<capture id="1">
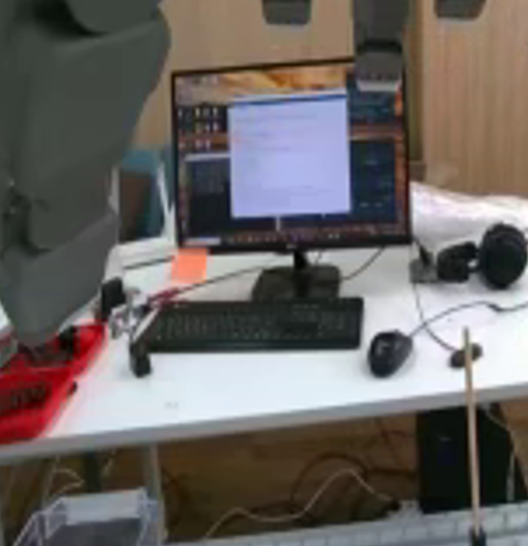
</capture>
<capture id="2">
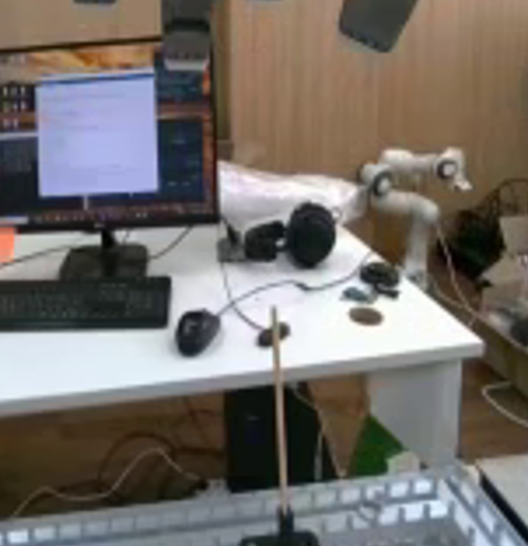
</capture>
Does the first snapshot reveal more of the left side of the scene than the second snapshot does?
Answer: yes
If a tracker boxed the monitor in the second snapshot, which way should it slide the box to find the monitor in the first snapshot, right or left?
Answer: right
